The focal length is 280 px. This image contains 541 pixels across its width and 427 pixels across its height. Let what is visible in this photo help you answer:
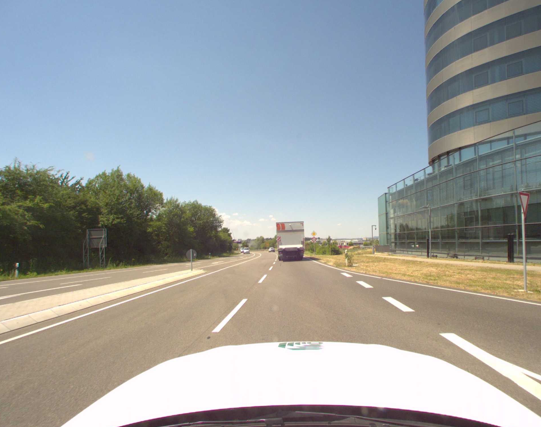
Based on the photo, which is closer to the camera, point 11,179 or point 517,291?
point 517,291

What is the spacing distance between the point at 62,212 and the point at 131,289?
26.7m

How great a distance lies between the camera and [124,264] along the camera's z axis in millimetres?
32515

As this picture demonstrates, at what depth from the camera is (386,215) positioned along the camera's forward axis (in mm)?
45881

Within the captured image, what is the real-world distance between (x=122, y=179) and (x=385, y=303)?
133 feet

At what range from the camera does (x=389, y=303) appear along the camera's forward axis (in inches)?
244

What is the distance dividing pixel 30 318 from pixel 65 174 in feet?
136

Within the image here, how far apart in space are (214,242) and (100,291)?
58.9 meters

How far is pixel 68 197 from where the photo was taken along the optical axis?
32.2m

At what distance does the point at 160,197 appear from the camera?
39.0 meters

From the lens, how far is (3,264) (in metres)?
22.2

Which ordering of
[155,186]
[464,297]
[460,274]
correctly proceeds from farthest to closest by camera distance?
[155,186] → [460,274] → [464,297]

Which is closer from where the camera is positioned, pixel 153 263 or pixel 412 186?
pixel 412 186

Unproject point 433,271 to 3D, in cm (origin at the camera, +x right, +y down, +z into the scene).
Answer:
(760, 264, 1194)

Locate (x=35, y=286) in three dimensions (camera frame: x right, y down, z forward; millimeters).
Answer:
(-10430, 3289, 13211)

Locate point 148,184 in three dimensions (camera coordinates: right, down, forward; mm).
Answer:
(-15818, -3611, 38561)

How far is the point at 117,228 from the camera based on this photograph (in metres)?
37.2

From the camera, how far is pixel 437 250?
2651 centimetres

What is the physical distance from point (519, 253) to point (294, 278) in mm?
17037

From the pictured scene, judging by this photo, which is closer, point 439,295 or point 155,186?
point 439,295

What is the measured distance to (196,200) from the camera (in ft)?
199

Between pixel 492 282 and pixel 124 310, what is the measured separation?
1141 centimetres

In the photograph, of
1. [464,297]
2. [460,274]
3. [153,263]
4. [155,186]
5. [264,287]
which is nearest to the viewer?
[464,297]
